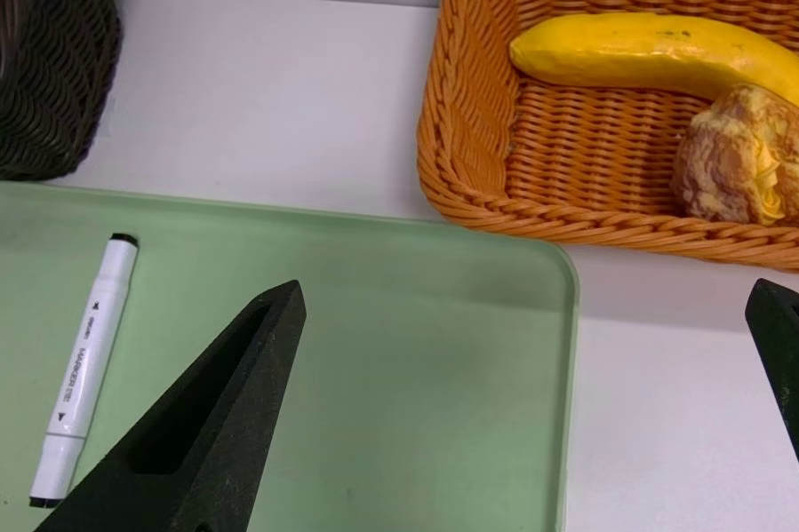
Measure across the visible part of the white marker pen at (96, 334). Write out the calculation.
Actual span ≈ 15.2 cm
Edge pixels: (43, 507), (127, 235)
Span in the image = √((127 - 43)² + (507 - 235)²) = 285 px
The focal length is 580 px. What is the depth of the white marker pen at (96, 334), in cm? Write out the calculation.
Depth = focal length · actual span / span in the image = 580 · 15.2 / 285 = 30.9 cm
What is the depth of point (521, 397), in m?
0.31
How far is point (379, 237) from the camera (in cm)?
34.4
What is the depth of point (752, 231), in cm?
24.4
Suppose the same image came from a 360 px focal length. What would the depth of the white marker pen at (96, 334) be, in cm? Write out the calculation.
Depth = focal length · actual span / span in the image = 360 · 15.2 / 285 = 19.2 cm
